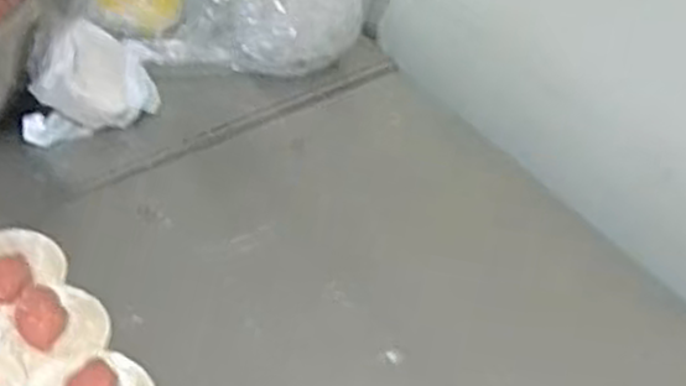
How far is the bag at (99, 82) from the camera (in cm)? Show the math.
Edges: (28, 87), (157, 88)
Real size ≈ 11.1 cm
Size in pixels = sqrt((157 - 28)^2 + (88 - 87)^2) = 129 px
Focal length ≈ 990 px
Depth = focal length * real size / size in pixels = 990 * 11.1 / 129 = 85.2 cm
